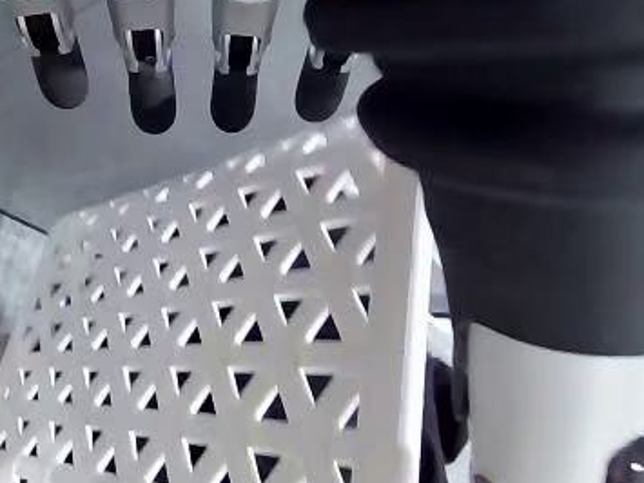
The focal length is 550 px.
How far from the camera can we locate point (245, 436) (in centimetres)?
17.5

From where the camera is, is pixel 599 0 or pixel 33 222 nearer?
pixel 599 0

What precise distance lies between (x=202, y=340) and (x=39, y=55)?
0.363ft

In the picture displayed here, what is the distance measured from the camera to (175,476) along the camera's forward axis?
0.609 ft

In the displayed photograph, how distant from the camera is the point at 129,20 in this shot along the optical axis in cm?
13.3

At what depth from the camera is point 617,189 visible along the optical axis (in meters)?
0.062

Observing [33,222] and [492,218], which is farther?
[33,222]

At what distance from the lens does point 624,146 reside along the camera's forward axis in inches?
2.36

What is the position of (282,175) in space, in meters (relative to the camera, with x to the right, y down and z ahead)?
(-0.016, -0.026, 0.213)

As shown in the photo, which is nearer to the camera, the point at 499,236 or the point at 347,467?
the point at 499,236

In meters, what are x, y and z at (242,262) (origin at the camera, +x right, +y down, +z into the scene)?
(-0.031, 0.008, 0.207)

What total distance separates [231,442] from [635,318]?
129 millimetres

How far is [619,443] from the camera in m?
0.108

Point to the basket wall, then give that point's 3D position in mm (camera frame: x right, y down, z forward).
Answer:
(209, 436), at (-37, 63, 179)

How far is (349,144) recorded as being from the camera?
0.640 feet

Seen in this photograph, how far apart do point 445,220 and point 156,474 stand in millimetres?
157

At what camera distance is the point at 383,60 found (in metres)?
0.065
